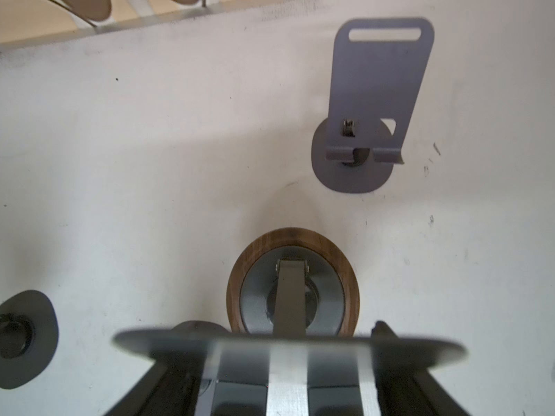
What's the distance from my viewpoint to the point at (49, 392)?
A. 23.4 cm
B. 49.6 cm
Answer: A
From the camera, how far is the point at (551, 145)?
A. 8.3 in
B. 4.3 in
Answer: A
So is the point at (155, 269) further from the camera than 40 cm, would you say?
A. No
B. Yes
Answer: A
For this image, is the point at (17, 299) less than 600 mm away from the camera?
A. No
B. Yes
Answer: B
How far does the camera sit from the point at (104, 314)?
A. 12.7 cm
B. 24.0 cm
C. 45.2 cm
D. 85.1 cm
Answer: B
